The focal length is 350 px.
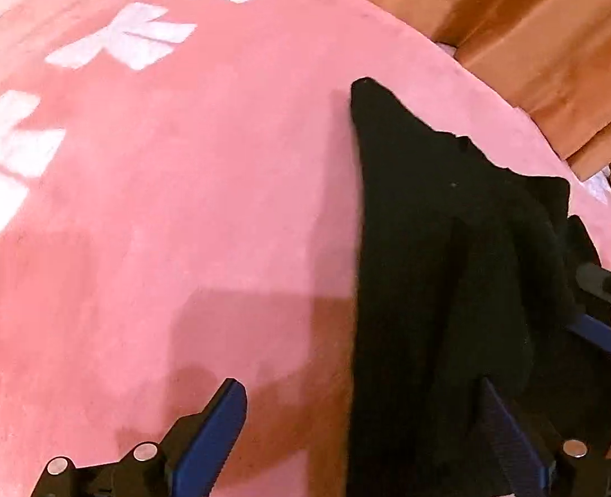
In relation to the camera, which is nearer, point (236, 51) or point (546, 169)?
point (236, 51)

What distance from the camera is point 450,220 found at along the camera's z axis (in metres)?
0.172

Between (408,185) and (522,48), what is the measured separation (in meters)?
0.317

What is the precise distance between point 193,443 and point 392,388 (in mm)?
92

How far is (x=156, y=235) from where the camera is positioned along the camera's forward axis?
0.152 m

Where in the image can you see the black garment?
(449, 314)

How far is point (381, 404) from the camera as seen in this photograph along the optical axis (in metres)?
0.133

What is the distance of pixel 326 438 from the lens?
0.134 m

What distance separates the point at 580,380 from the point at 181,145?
292 millimetres

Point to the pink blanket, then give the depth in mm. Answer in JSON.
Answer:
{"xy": [145, 255], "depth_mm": 146}

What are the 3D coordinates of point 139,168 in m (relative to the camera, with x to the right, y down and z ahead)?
(-0.088, -0.043, 0.164)

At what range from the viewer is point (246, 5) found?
278mm

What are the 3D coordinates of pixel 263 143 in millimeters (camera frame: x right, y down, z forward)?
(-26, -63, 199)

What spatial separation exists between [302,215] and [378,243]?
43 mm

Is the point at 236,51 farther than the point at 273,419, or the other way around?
the point at 236,51

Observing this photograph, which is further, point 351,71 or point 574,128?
point 574,128

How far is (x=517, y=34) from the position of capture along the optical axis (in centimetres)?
29.6

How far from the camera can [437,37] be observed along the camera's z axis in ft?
1.183

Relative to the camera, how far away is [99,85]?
0.591 feet
